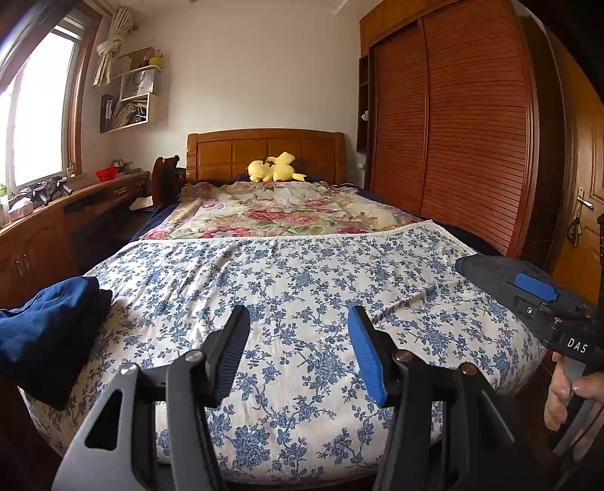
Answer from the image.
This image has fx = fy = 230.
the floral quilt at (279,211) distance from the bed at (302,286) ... 2.5 feet
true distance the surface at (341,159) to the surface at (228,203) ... 4.0 feet
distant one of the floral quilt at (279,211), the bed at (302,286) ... the floral quilt
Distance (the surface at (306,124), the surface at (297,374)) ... 7.0 feet
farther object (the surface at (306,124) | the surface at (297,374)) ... the surface at (306,124)
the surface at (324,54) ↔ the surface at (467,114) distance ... 5.5 feet
